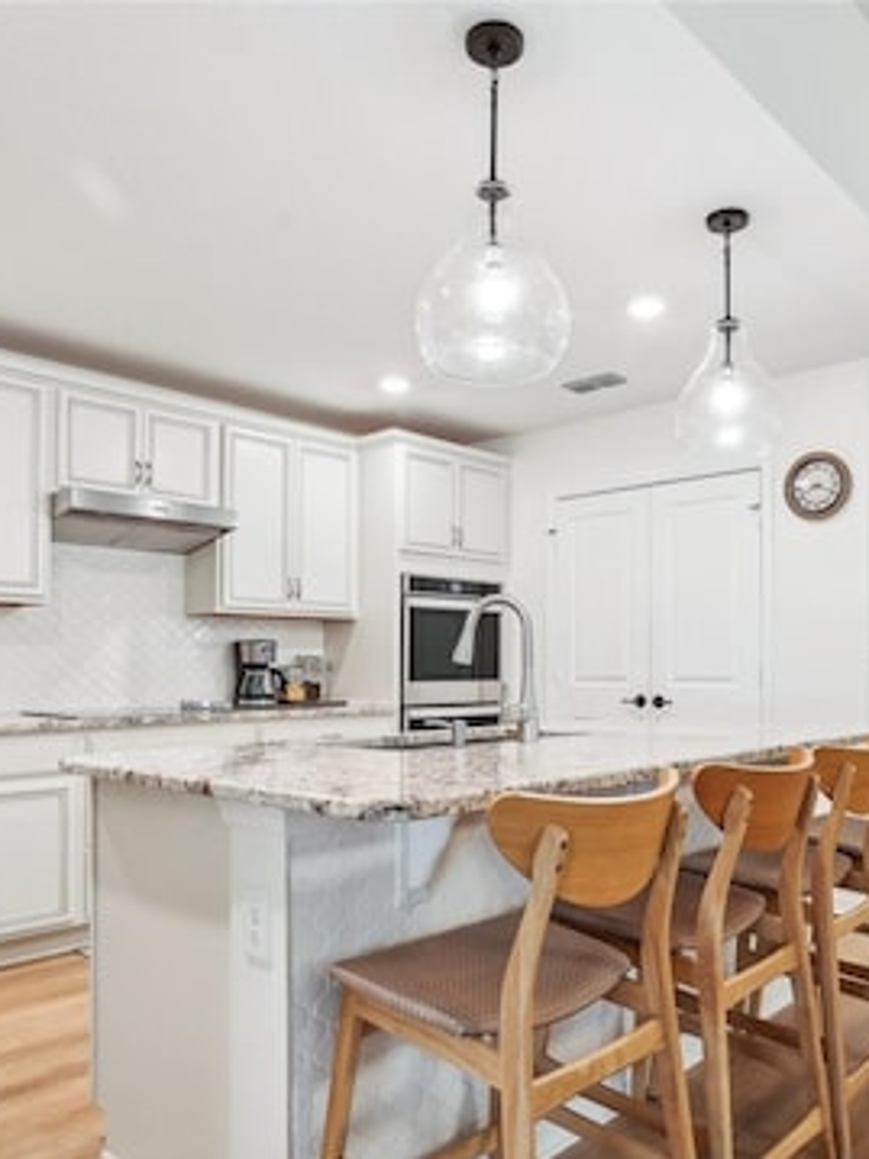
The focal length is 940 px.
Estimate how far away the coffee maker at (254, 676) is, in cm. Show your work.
Opposite edges: (257, 637), (257, 707)
Physical size ≈ 34.3 cm
Size in the image = 707 − 637 = 70 px
Distance = focal length × physical size ÷ size in the image = 940 × 34.3 ÷ 70 = 460.6 cm
